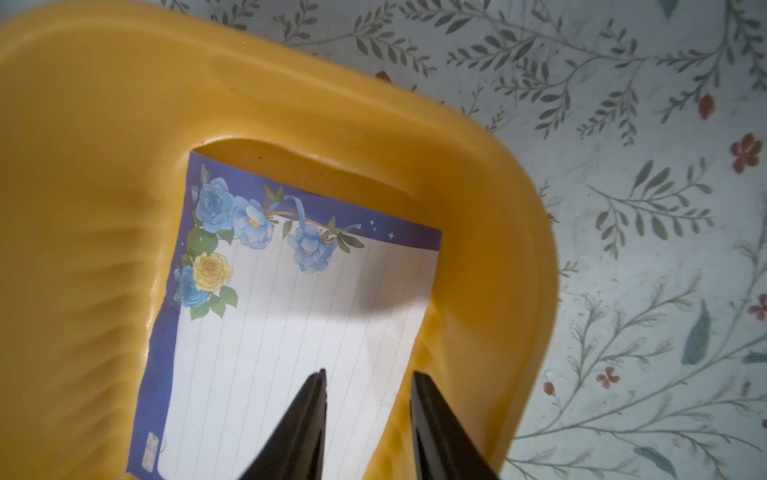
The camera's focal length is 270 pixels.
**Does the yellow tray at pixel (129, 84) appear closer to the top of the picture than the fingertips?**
Yes.

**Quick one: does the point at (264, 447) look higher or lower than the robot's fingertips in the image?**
In the image, the point at (264, 447) appears lower than the robot's fingertips.

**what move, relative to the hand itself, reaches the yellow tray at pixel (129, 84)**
It's 3.1 inches to the left, 3.5 inches up and 1.3 inches forward.

